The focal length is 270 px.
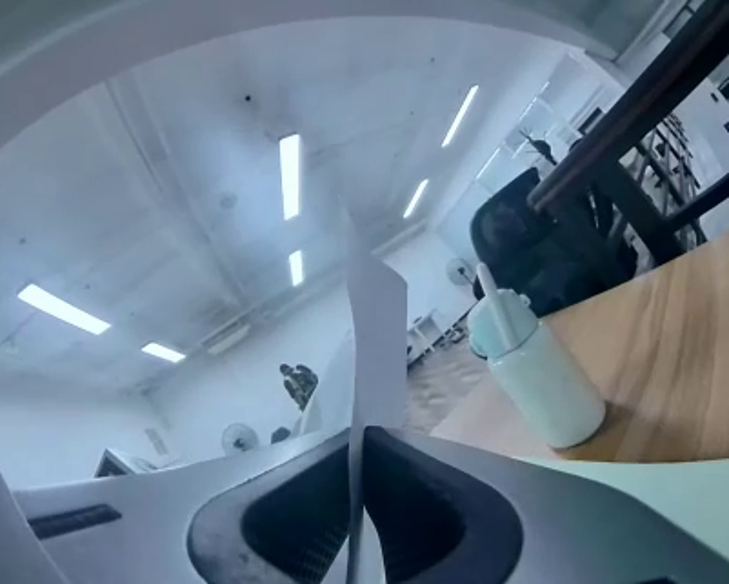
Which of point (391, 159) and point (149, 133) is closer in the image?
point (149, 133)

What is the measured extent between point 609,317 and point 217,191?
3.495 meters

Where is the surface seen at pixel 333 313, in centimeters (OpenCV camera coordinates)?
(-62.7, 44.3, 550.0)

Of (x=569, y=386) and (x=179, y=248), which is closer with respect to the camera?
(x=569, y=386)

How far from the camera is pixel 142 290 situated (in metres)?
3.075

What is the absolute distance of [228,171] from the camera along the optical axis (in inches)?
108.76

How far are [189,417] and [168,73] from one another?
5.226 metres

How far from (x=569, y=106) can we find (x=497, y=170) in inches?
67.45

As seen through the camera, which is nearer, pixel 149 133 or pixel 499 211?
pixel 499 211

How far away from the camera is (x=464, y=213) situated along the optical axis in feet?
17.593

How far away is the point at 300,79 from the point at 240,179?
1.307 m

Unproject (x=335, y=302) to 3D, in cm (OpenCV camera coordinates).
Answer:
(-60.3, 22.7, 562.5)

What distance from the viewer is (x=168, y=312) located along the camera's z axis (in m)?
3.691

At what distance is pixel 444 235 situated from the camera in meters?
5.906

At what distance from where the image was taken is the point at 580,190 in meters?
0.469

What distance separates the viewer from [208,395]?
4592 millimetres

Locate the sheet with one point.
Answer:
(373,342)

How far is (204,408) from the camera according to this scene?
4.491 m
